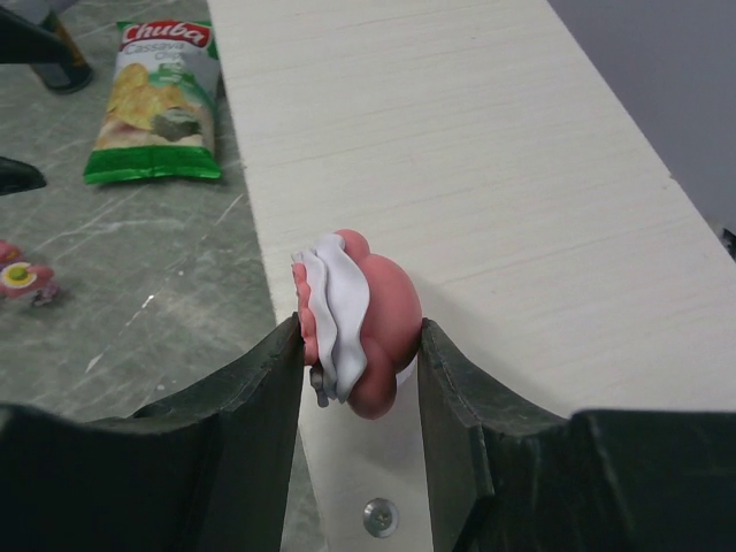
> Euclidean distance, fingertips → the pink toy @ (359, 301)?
2.8cm
